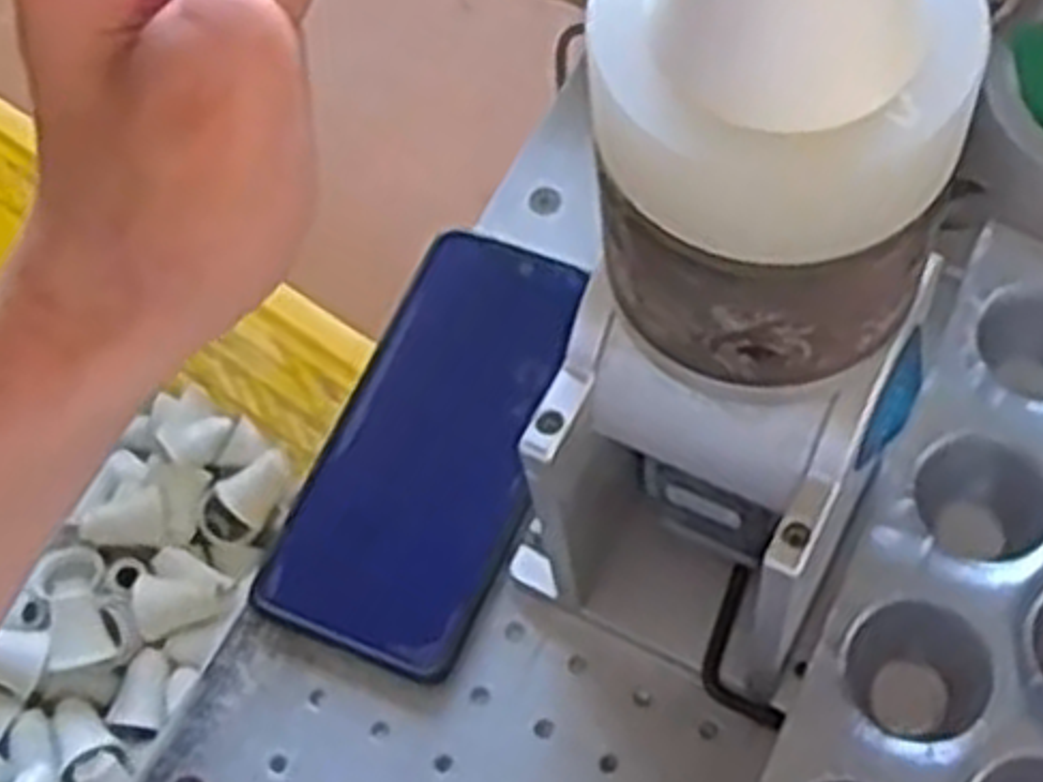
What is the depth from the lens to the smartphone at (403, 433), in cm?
53.2
